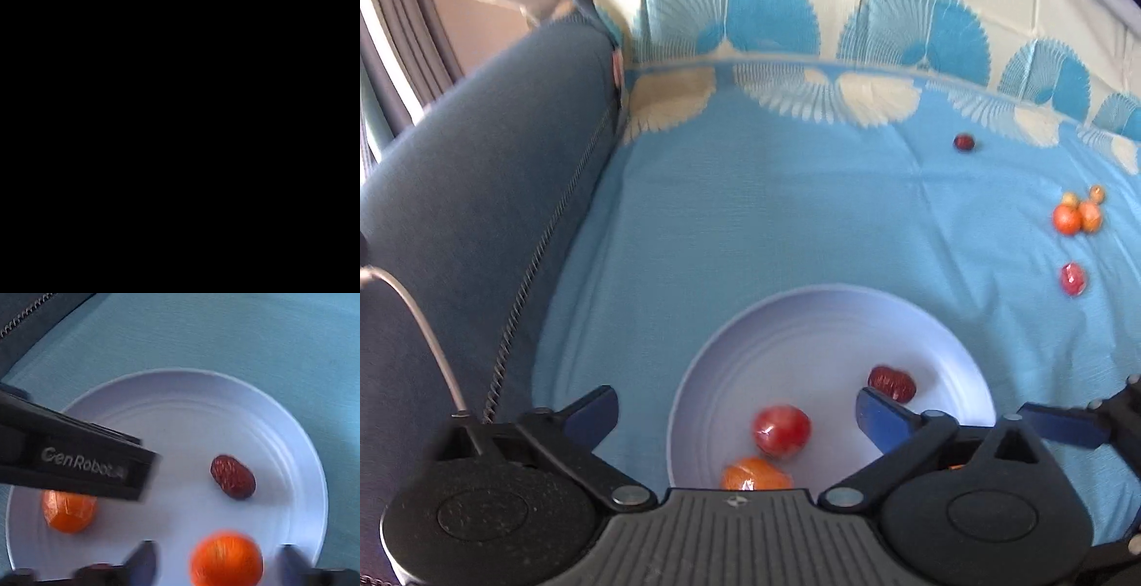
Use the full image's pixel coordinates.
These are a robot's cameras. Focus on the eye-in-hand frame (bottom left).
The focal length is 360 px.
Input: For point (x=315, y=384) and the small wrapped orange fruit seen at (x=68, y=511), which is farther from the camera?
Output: point (x=315, y=384)
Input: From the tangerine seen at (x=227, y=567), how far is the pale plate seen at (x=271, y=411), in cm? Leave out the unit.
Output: 13.0
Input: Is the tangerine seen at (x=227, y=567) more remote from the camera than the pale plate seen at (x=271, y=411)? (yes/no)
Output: No
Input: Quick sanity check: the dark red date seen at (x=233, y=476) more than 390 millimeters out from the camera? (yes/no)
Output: No
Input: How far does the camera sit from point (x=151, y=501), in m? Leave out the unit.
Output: 0.228
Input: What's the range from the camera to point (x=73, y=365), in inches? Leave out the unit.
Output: 12.2
